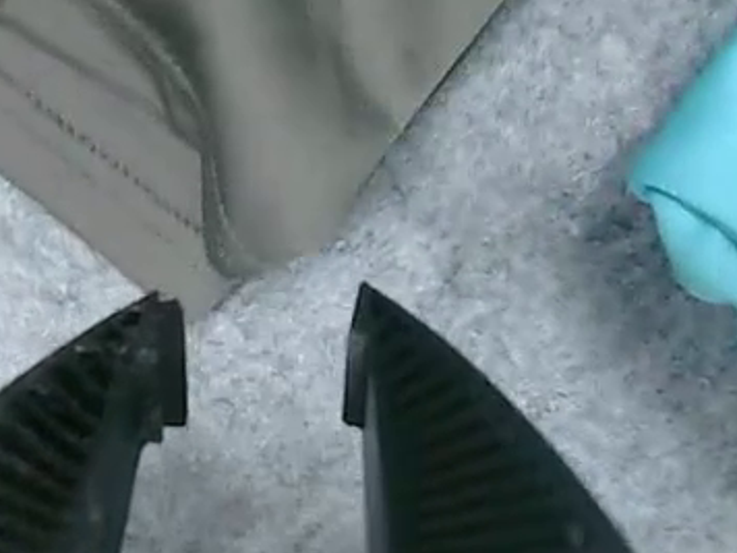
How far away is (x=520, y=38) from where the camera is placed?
19.4 cm

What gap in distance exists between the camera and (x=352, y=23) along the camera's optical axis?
18.6cm

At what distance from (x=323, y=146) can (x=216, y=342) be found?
53 mm

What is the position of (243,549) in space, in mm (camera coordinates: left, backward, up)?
(32, -240, -68)

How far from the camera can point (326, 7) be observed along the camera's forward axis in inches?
7.25

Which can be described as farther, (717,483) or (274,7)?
(717,483)

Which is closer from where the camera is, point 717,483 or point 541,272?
point 541,272

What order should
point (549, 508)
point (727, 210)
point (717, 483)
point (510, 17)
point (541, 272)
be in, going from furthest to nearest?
point (717, 483), point (541, 272), point (510, 17), point (727, 210), point (549, 508)

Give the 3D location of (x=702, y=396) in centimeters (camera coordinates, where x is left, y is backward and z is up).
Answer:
(-7.9, -24.1, -2.8)

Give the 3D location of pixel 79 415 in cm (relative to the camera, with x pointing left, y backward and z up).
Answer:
(3.3, -10.6, -1.6)

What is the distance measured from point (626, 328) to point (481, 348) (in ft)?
0.110

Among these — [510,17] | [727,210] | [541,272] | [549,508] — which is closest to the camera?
[549,508]

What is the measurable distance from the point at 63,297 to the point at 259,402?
0.172ft

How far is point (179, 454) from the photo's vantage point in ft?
0.737

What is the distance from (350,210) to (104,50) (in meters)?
0.062

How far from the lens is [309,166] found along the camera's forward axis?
19.9cm

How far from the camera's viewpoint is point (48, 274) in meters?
0.201

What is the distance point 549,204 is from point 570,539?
127 millimetres

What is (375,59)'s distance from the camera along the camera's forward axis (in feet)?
0.625

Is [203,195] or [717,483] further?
[717,483]

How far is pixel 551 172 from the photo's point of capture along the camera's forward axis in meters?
0.209

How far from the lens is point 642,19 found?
0.644 ft

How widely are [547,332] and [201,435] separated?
8.4cm
